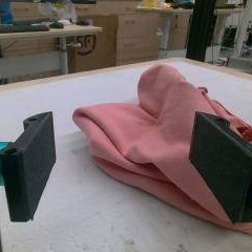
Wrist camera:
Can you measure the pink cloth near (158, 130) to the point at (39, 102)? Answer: 19.7 centimetres
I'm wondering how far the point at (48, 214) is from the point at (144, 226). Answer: 6.6 centimetres
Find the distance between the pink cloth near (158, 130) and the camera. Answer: 20.2 centimetres
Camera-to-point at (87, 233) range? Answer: 14.4 centimetres
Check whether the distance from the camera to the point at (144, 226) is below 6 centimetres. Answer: No
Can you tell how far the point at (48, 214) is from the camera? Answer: 15.4 centimetres
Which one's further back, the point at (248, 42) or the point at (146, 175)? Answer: The point at (248, 42)
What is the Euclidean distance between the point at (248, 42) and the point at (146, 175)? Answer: 423.4 centimetres
